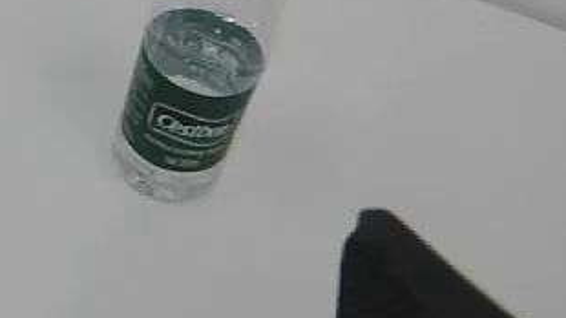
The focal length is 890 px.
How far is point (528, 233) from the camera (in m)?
0.486
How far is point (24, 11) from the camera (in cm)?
53.6
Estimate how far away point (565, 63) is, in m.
0.612
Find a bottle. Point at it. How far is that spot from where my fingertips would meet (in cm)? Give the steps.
Where the fingertips would meet: at (148, 244), depth ≈ 12.1 cm
Bottle: at (203, 52), depth ≈ 38.7 cm
Forward = object depth - fingertip depth = 38.7 - 12.1 = 26.6 cm
Right of the fingertips ≈ 2.1 cm
Down from the fingertips ≈ -2.7 cm
Straight-line distance = √(forward² + right² + down²) = √(26.6² + 2.1² + (-2.7)²) = 26.8 cm
